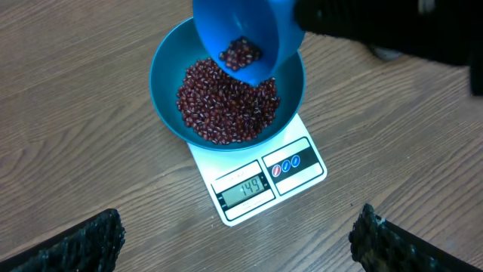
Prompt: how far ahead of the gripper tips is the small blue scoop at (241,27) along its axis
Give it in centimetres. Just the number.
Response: 15

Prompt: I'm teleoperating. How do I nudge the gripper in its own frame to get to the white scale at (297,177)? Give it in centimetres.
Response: 7 to the right, 12 down and 20 forward

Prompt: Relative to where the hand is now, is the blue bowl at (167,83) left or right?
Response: left

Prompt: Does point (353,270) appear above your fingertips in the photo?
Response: No.

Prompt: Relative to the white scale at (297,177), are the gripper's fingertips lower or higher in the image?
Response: Lower.

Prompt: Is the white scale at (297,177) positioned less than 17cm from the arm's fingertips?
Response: No.

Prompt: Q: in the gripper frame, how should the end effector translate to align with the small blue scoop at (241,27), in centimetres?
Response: 0 to the right and 6 up

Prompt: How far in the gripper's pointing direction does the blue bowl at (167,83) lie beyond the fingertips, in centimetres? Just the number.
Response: 22

